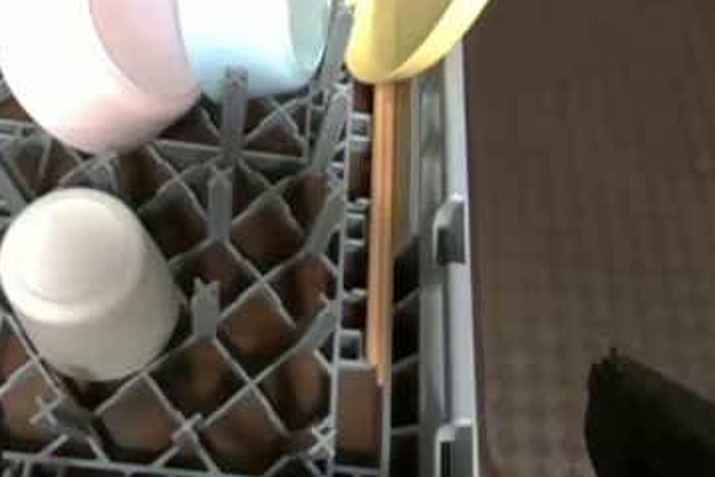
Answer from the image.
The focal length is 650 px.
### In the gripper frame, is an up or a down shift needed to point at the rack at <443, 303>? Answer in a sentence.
To aim directly at the rack at <443, 303>, the end effector must shift, in its own frame, down.

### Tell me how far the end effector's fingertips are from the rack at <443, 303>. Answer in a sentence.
Distance from the claw tips to the rack at <443, 303> is estimated at 214 mm.

